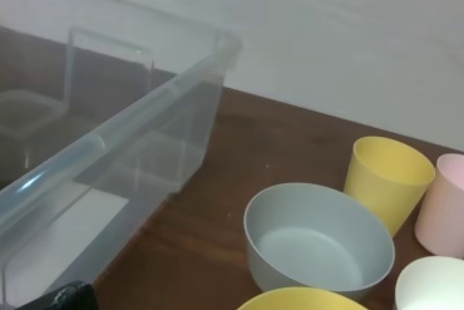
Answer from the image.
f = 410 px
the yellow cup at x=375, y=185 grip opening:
2.7 in.
